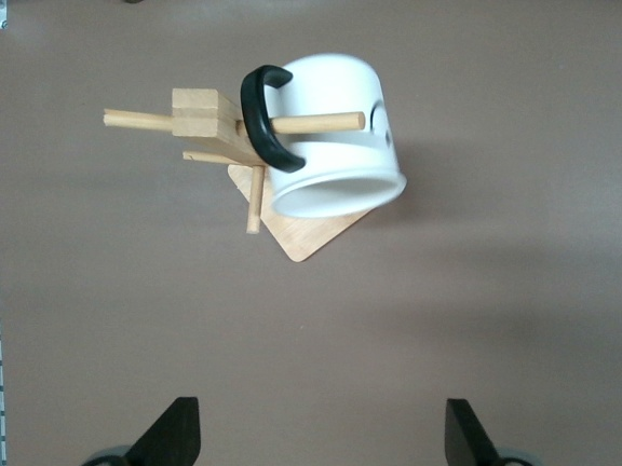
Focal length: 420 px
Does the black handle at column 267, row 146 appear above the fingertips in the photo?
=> yes
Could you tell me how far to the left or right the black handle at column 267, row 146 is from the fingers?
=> 36 mm to the left
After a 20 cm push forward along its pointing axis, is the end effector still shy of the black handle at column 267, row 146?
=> no
